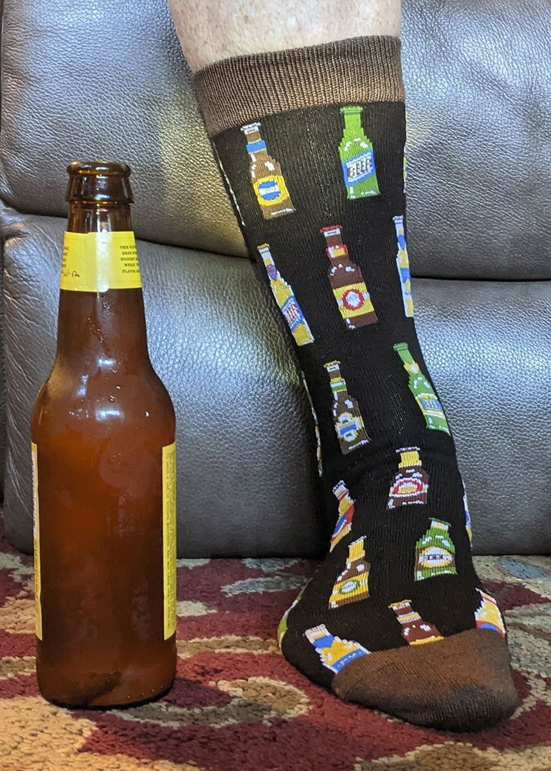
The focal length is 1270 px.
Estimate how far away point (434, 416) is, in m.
0.64
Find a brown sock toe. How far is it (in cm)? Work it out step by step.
Position in the image: (436, 682)
Endpoints: (332, 683), (512, 680)
Size in the image = sqrt((512 - 332)^2 + (683 - 680)^2) = 180 px
Physical size ≈ 7.3 cm
Depth = focal length * physical size / size in the image = 1270 * 7.3 / 180 = 51.5 cm
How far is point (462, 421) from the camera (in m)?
0.72
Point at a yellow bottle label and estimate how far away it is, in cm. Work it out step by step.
Position in the image: (169, 537)
Endpoints: (169, 444), (169, 636)
Size in the image = 636 - 444 = 192 px
Physical size ≈ 7.9 cm
Depth = focal length * physical size / size in the image = 1270 * 7.9 / 192 = 52.3 cm
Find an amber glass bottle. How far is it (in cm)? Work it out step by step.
Position in the image: (105, 471)
Endpoints: (97, 162), (105, 706)
Size in the image = sqrt((105 - 97)^2 + (706 - 162)^2) = 544 px
Physical size ≈ 21.8 cm
Depth = focal length * physical size / size in the image = 1270 * 21.8 / 544 = 50.9 cm
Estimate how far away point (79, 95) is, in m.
0.72
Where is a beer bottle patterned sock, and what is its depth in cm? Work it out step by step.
Position in the image: (362, 384)
Endpoints: (292, 51), (436, 726)
Size in the image = sqrt((436 - 292)^2 + (726 - 51)^2) = 690 px
Physical size ≈ 33.8 cm
Depth = focal length * physical size / size in the image = 1270 * 33.8 / 690 = 62.2 cm
